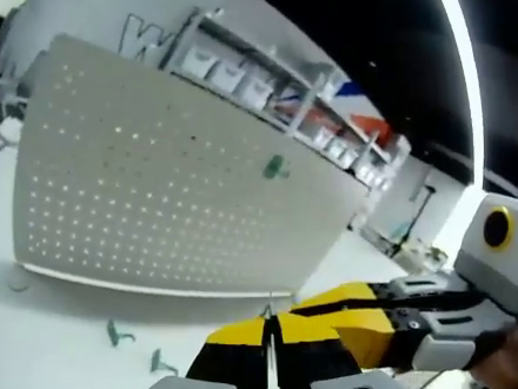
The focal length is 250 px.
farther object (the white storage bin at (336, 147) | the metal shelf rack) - the white storage bin
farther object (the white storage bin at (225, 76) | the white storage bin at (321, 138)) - the white storage bin at (321, 138)
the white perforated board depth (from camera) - 310 mm
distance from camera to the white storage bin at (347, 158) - 3437 mm
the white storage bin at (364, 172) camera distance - 4213 mm
